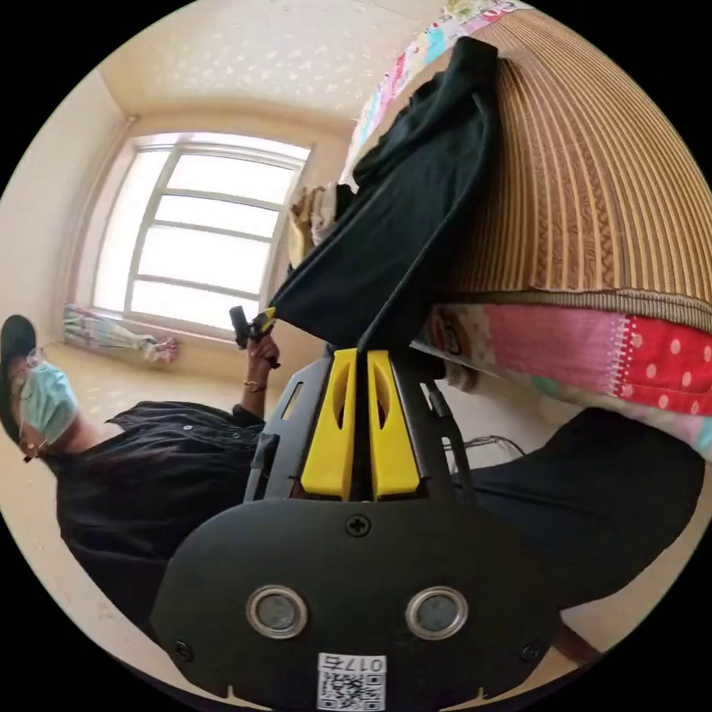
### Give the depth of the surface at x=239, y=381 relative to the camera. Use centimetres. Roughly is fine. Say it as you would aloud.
two hundred twenty centimetres

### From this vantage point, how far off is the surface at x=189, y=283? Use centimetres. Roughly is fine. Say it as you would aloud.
one hundred seventy-eight centimetres

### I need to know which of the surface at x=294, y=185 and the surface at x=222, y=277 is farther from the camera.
the surface at x=222, y=277

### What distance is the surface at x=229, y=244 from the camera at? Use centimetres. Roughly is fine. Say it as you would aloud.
one hundred seventy-eight centimetres

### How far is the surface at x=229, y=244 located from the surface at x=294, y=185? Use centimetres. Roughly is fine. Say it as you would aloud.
eighty-four centimetres

